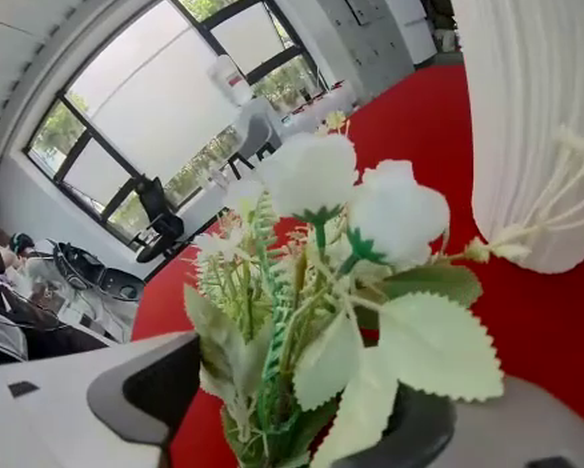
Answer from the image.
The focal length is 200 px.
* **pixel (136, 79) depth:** 1.58 m
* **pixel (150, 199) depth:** 2.03 m
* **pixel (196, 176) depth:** 2.50 m
